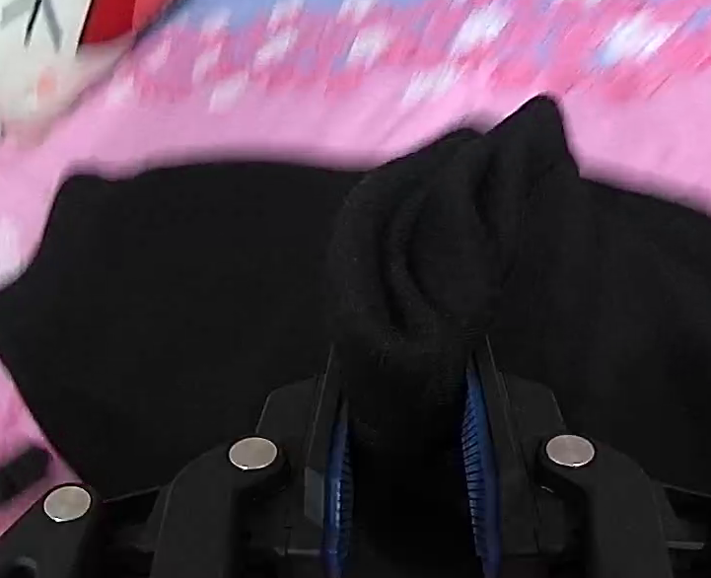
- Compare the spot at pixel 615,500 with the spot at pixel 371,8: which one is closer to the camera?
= spot at pixel 615,500
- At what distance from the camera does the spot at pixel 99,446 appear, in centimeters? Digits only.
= 28.3
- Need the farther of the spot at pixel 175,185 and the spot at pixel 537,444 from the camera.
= spot at pixel 175,185
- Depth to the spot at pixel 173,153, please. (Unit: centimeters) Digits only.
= 45.1
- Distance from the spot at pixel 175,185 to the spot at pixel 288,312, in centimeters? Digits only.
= 13.3
